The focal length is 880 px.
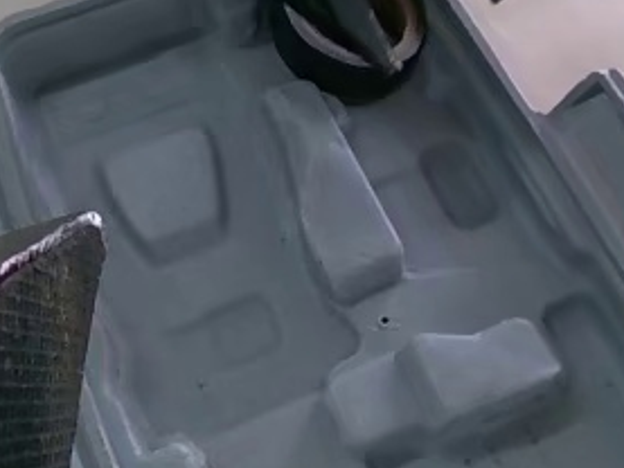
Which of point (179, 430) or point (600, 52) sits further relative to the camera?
point (600, 52)

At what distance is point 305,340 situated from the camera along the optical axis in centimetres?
20.4

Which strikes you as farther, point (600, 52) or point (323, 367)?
point (600, 52)

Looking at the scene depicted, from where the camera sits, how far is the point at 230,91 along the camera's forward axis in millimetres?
230

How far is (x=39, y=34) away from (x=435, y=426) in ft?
0.448

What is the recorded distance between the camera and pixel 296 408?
19.6cm

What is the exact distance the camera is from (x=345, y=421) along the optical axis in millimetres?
191

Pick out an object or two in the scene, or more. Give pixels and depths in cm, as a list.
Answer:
- black tape roll (334,73): 22.1 cm

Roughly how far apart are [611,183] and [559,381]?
1.82 inches

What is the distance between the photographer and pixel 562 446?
192mm

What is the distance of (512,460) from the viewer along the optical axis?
19.1 centimetres

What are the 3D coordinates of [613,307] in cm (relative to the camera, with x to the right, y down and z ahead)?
(6.7, 1.6, 19.8)

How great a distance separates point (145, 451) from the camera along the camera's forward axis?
0.187 metres

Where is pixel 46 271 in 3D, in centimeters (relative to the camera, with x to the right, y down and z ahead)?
(-2.5, 0.4, 8.6)

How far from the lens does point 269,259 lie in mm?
212

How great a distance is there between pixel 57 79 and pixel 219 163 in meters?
0.050

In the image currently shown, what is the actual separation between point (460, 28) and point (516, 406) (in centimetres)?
9.7
